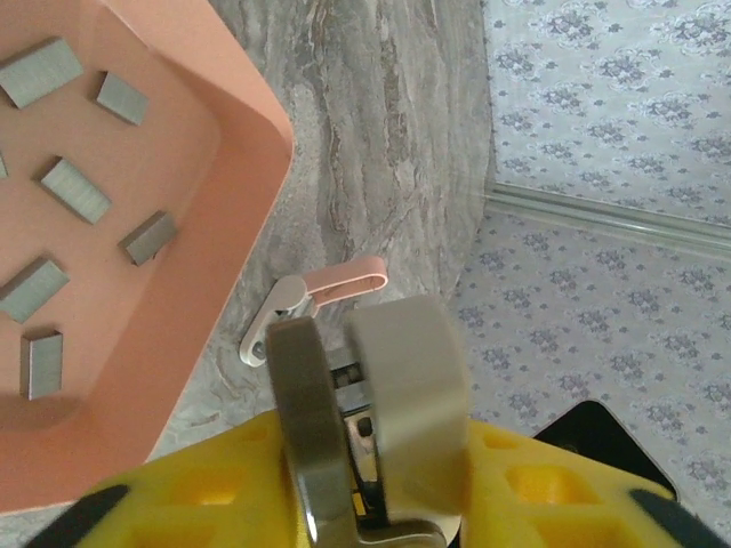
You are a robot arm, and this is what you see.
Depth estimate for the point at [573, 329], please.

Looks like 0.756 m.

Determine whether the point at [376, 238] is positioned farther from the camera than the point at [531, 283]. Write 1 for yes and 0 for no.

0

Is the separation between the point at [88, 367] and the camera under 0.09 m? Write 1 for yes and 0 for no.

0

